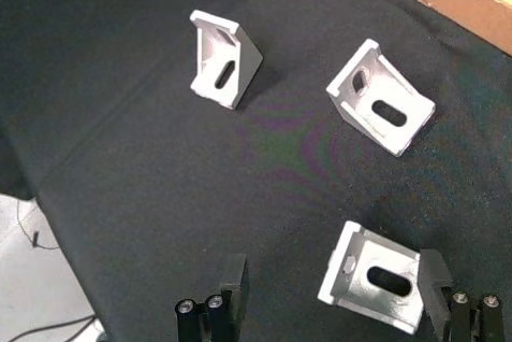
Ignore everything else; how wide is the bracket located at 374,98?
36 mm
